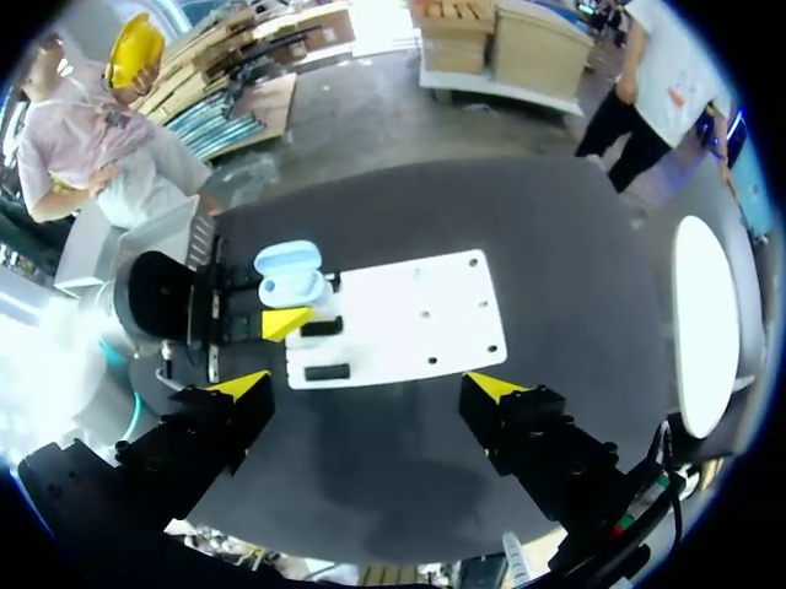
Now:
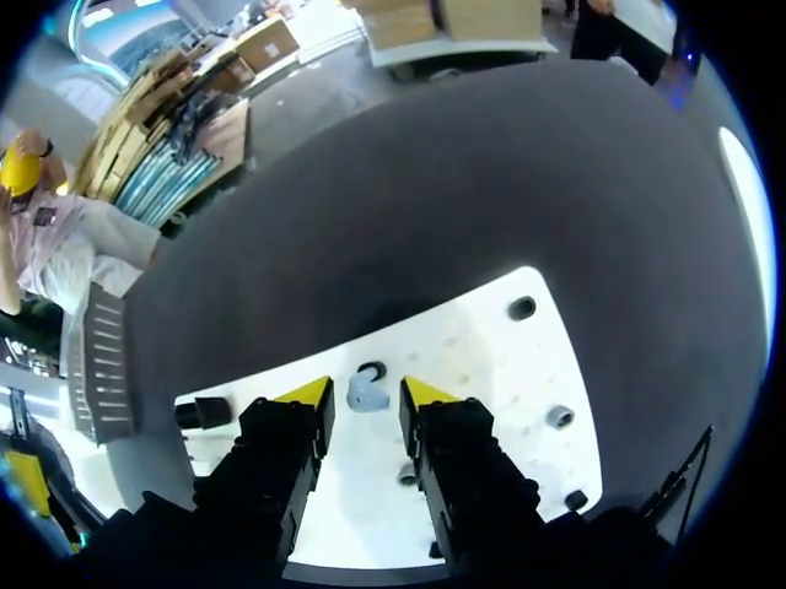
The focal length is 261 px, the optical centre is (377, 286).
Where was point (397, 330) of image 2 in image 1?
[432, 261]
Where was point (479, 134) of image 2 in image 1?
[480, 195]
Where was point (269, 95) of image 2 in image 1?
[317, 76]
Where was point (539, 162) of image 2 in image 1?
[502, 214]
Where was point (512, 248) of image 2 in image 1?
[479, 245]
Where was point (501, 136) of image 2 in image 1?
[490, 199]
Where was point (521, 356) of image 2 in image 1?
[475, 279]
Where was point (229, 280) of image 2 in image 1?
[347, 226]
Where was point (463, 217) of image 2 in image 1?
[463, 229]
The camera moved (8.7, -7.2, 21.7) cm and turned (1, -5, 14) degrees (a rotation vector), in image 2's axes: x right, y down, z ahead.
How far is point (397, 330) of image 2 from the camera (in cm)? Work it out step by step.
In image 1: (432, 261)
Lens distortion: small
Without the rotation = (432, 261) rotated by (-1, 5, -14) degrees = (449, 249)
Shift in y = 249 - 330 = -81 px
Pixels from centre = 249 - 286 = -37 px
Depth = (focal length * move down - pixels from centre * move ahead) / shift = (261 * (-7.2) - (-37) * 21.7) / (-81) = (-1879.2 - (-802.9)) / (-81) = -1076.3 / (-81) = 13.3 cm
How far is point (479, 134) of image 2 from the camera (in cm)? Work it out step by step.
In image 1: (480, 195)
Lens distortion: too large to triangulate
Depth ~ 15.5 cm
